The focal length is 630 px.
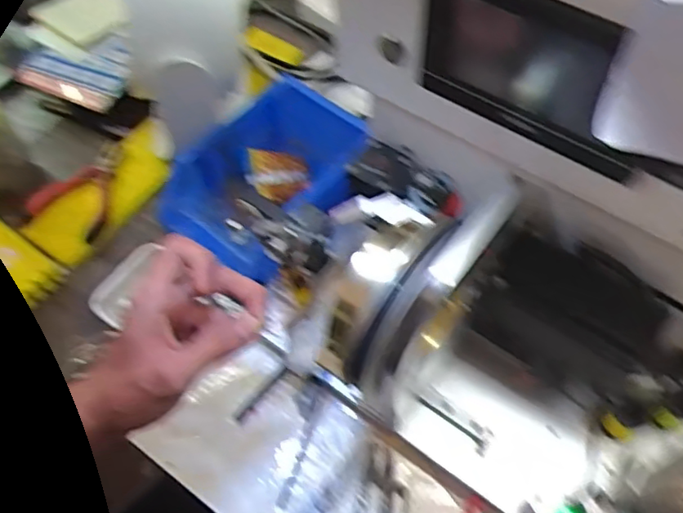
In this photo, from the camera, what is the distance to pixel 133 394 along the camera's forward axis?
1.202 feet

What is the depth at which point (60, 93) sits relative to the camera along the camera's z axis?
0.688 meters

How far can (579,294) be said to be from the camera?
431 millimetres

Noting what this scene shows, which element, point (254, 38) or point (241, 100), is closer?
point (241, 100)

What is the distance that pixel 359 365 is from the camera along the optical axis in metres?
0.359

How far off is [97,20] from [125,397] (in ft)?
1.723

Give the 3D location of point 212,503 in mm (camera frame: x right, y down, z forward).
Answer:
(-98, 188, 477)

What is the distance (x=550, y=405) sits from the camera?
0.503m

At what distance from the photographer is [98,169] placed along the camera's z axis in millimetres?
638

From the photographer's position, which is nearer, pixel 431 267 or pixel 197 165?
pixel 431 267

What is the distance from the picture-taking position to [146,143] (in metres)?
0.661

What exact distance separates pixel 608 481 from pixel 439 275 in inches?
9.41

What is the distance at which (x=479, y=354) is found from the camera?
51.5 cm

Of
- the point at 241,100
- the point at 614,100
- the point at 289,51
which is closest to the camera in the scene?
the point at 614,100

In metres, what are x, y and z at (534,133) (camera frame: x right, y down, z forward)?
(0.108, -0.068, 0.348)

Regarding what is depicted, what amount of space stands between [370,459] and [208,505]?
0.129m

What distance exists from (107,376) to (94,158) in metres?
0.347

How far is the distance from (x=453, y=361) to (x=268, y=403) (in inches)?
6.07

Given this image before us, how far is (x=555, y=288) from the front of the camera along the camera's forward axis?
429 millimetres

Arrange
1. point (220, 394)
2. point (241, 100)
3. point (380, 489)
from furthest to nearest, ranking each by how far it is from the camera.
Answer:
point (241, 100), point (220, 394), point (380, 489)

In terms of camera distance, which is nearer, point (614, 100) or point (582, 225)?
point (614, 100)

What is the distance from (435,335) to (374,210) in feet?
0.291

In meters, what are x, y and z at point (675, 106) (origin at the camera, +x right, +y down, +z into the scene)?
(0.146, -0.066, 0.274)
